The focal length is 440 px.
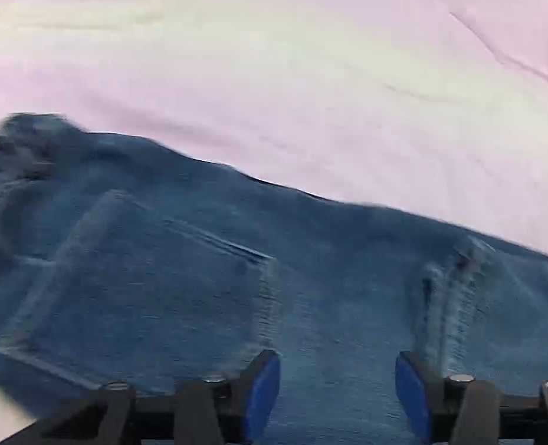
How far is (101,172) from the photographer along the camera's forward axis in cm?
30.7

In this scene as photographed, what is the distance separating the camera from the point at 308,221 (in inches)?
12.90

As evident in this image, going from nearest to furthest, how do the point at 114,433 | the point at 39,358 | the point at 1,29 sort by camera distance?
the point at 114,433, the point at 39,358, the point at 1,29

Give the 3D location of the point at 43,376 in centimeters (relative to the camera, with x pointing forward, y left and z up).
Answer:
(21.8, 13.3, -8.1)

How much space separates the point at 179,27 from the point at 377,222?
1.153 ft

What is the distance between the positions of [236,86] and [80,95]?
15.9 cm

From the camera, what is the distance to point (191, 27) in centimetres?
50.6

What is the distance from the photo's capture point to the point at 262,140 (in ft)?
1.318

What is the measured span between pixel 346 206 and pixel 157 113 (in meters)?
0.196

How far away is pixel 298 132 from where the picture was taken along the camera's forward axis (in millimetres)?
419

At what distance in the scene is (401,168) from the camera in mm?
415

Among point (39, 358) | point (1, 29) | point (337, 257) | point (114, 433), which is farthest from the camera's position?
point (1, 29)

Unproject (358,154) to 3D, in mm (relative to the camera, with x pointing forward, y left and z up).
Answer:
(415, -78, 65)

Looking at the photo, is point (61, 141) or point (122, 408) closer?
point (122, 408)

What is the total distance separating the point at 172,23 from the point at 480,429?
1.783 feet

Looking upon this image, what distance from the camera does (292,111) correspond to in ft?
1.431

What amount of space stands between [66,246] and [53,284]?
2.7 centimetres

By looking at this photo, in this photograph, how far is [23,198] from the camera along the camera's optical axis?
277mm

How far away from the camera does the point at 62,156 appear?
0.992 feet

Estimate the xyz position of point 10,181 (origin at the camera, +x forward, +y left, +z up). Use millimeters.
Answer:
(279, 188, 33)

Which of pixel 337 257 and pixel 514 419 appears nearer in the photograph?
pixel 514 419

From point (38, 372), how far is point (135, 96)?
27.7 centimetres

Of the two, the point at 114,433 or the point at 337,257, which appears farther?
the point at 337,257
